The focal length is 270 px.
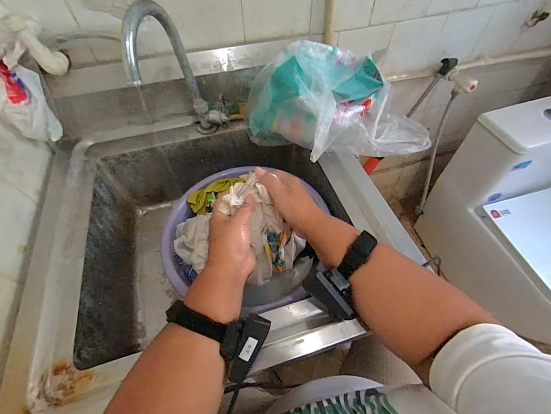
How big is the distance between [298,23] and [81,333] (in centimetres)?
69.3

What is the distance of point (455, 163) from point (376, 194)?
62.5 centimetres

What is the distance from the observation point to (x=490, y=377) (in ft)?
0.78

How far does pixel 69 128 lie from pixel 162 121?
0.591 ft

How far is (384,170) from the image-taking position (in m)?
1.14

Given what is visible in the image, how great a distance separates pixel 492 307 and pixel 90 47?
1.53 metres

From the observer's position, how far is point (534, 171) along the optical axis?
815mm

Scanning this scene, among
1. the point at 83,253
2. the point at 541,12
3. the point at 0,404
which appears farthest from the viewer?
the point at 541,12

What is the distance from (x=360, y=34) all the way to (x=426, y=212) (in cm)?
78.5

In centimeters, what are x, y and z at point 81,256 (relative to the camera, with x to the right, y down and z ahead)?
(-31.3, 8.0, 42.9)

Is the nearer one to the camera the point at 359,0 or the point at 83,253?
the point at 83,253

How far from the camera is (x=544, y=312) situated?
2.839 feet

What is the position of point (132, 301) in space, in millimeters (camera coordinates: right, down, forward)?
(-294, 194, 547)

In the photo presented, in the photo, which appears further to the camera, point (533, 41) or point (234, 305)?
point (533, 41)

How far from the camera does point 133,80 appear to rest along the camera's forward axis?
353 millimetres

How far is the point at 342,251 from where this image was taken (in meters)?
0.35

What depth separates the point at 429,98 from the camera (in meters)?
0.88

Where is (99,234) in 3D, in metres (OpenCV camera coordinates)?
(-0.333, 0.053, 0.504)

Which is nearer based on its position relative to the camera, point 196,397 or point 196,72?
point 196,397

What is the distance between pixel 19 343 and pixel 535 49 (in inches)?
54.30

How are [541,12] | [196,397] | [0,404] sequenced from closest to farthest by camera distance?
[196,397] → [0,404] → [541,12]

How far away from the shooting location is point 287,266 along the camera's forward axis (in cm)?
49.7

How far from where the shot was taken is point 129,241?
617 mm
